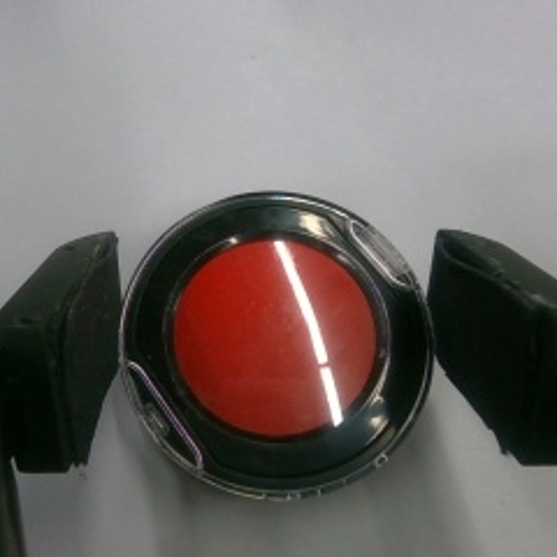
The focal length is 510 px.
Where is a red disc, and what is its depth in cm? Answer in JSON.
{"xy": [275, 323], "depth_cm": 8.9}
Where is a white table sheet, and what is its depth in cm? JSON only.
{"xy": [500, 119], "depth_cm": 14.2}
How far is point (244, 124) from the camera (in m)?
0.138
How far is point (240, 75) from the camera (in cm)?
14.5
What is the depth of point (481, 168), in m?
0.134
